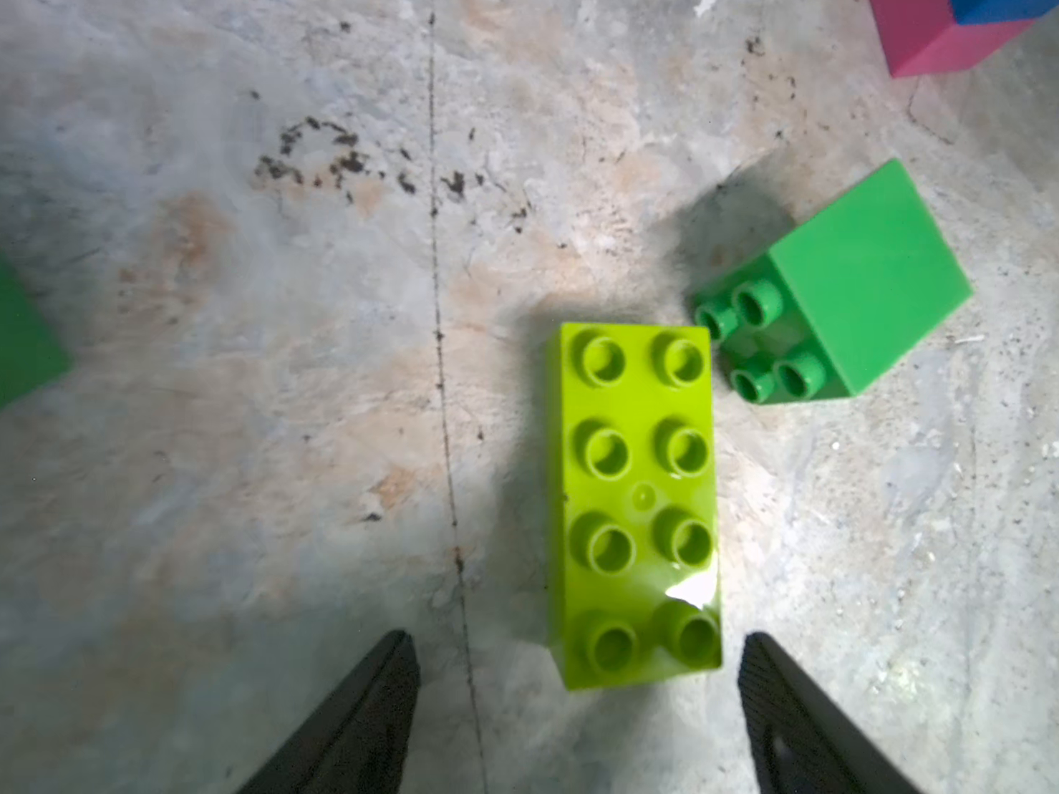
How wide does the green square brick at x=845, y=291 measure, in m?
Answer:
~0.032 m.
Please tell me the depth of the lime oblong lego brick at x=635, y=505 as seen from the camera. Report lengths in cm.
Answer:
~9.3 cm.
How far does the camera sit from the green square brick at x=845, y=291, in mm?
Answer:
~96 mm.
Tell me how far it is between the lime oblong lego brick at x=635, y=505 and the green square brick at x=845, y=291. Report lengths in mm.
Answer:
~57 mm.
